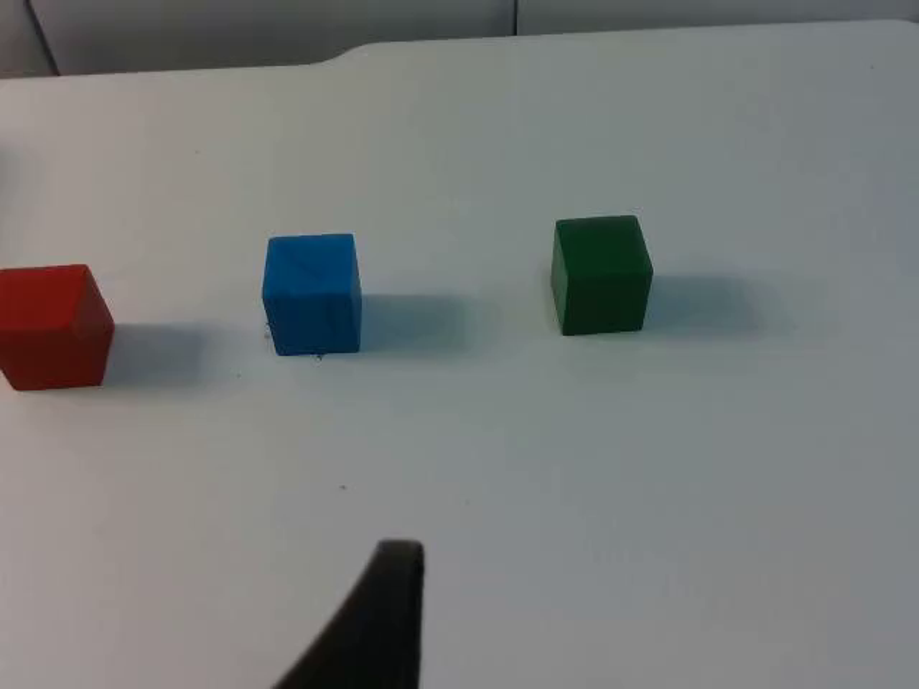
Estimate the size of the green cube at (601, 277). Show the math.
Actual size ≈ 6.8 cm
Edges: (598, 218), (605, 332)
Size in pixels = √((605 - 598)² + (332 - 218)²) = 114 px
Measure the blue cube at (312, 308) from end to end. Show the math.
Actual size ≈ 6.9 cm
Edges: (312, 236), (312, 353)
Size in pixels = 353 - 236 = 117 px
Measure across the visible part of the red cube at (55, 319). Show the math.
Actual size ≈ 6.9 cm
Edges: (52, 265), (59, 387)
Size in pixels = √((59 - 52)² + (387 - 265)²) = 122 px
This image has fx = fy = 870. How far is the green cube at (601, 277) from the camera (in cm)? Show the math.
Distance = focal length · actual size / size in pixels = 870 · 6.8 / 114 = 51.9 cm
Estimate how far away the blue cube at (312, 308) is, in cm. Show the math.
Distance = focal length · actual size / size in pixels = 870 · 6.9 / 117 = 51.3 cm
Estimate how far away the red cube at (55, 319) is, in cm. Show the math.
Distance = focal length · actual size / size in pixels = 870 · 6.9 / 122 = 49.2 cm
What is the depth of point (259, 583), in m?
0.422
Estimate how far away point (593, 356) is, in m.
0.512
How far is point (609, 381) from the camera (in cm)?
50.0
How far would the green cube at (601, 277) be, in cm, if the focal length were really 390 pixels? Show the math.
Distance = focal length · actual size / size in pixels = 390 · 6.8 / 114 = 23.3 cm
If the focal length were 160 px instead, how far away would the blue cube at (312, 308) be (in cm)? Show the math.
Distance = focal length · actual size / size in pixels = 160 · 6.9 / 117 = 9.4 cm
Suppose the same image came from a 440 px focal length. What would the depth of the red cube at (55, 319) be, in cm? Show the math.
Distance = focal length · actual size / size in pixels = 440 · 6.9 / 122 = 24.9 cm
